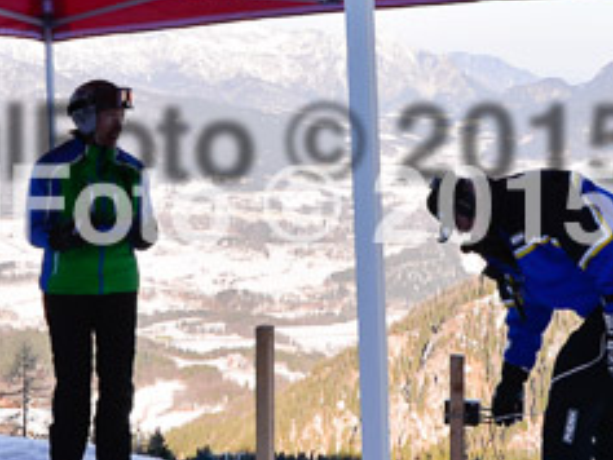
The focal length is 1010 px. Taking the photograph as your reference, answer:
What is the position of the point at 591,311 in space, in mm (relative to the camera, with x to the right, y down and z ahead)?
(1112, 321, 4172)

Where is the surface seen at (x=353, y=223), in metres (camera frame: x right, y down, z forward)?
(0.09, -0.01, 2.11)

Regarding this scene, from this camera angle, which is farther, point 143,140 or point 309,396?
point 309,396

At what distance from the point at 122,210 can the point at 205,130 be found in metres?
1.30

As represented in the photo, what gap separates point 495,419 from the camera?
4455 mm

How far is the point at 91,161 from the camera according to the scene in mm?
4219

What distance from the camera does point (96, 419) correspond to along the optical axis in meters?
4.39

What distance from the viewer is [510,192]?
13.0ft

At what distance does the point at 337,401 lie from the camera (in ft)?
220

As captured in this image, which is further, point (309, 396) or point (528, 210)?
point (309, 396)

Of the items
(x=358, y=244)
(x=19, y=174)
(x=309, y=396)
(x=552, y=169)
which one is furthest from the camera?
(x=309, y=396)

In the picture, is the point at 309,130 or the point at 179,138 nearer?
the point at 309,130

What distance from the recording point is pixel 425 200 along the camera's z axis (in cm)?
387

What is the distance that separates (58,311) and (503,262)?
1836 mm

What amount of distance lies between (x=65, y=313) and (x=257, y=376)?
0.96 meters

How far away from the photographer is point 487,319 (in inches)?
2751

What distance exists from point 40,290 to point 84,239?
11.9 inches

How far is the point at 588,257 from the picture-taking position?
385 cm

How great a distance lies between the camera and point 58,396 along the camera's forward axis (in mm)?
4375

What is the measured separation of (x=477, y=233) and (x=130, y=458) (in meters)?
1.86

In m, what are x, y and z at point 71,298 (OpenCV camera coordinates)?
(-1.00, 0.29, 4.22)

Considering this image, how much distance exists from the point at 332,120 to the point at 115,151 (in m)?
1.70

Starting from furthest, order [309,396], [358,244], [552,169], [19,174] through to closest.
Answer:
1. [309,396]
2. [19,174]
3. [552,169]
4. [358,244]
